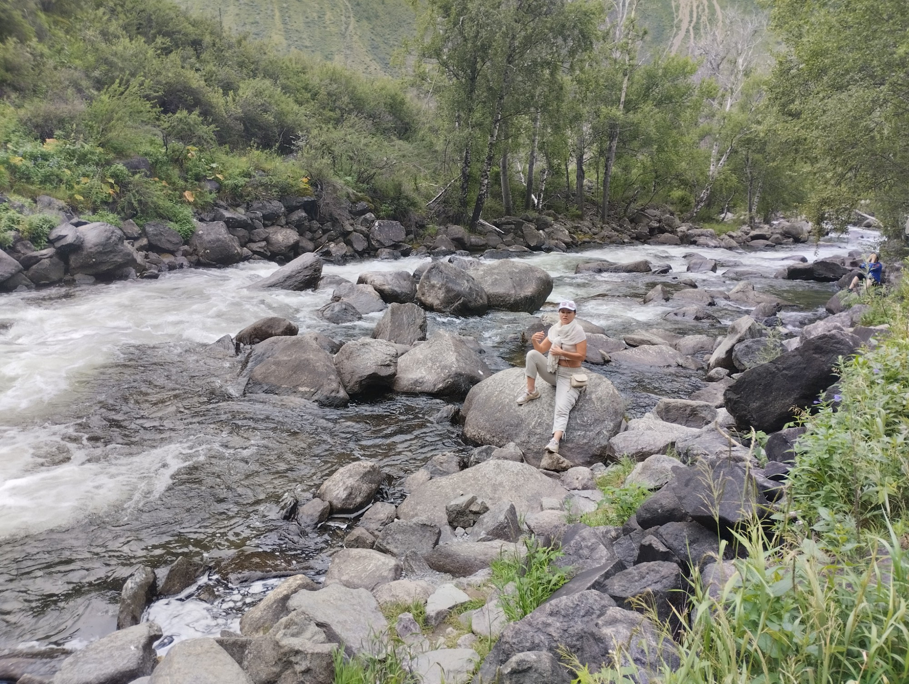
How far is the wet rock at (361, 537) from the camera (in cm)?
618.0
